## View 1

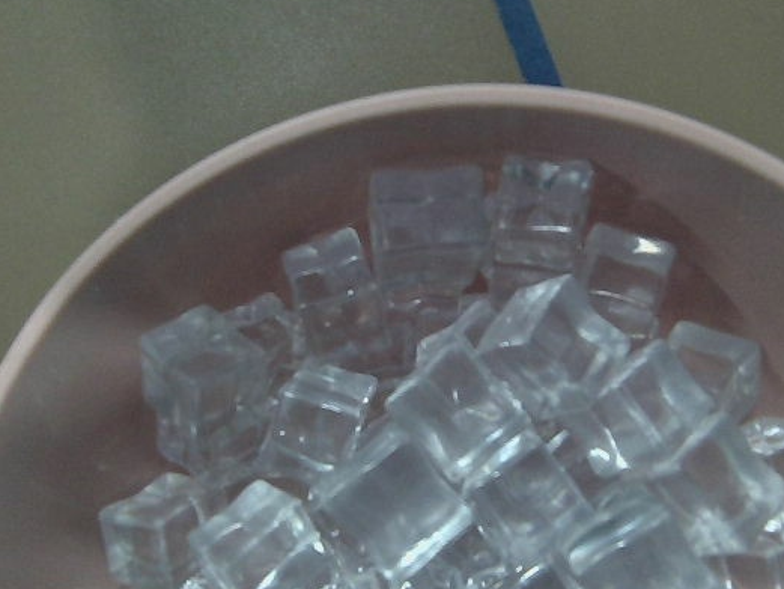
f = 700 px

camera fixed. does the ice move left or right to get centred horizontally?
right
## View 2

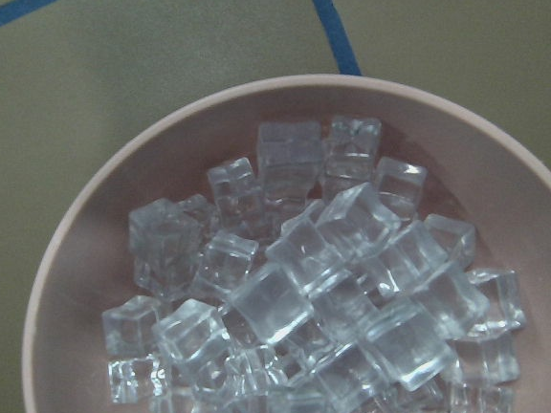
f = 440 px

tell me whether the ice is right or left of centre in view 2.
left
